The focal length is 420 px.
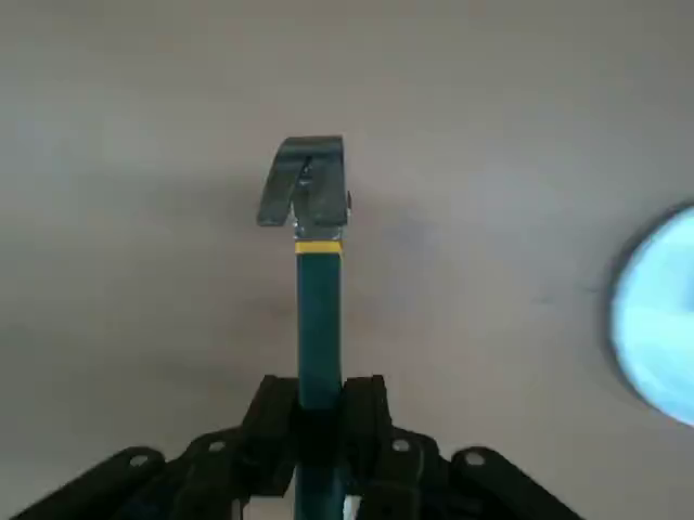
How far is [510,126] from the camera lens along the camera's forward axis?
323 millimetres

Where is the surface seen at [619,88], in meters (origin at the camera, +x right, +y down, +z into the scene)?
(0.203, -0.133, 0.313)

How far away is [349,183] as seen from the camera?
33.7 cm

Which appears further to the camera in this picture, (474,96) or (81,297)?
(81,297)

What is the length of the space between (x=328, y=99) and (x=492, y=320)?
8.74 inches

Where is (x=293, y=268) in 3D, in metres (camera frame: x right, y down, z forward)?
(-0.047, 0.003, 0.349)

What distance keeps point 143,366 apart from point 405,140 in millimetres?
298

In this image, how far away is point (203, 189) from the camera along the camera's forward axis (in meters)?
0.346

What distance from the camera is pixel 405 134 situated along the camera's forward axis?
1.080 feet

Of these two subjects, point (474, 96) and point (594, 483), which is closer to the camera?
point (474, 96)

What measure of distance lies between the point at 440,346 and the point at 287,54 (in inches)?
10.43

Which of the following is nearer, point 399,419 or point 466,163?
point 466,163

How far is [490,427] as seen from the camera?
355mm

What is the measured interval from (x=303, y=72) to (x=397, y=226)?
5.63 inches

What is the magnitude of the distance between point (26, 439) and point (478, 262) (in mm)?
442

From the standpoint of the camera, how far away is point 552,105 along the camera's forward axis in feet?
1.044

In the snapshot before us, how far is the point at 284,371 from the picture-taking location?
361 mm

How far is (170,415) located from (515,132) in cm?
37.8

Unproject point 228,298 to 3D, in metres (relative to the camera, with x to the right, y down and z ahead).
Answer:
(-0.104, 0.029, 0.357)

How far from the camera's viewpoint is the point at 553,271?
33.5cm

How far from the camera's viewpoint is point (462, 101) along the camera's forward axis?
0.323m
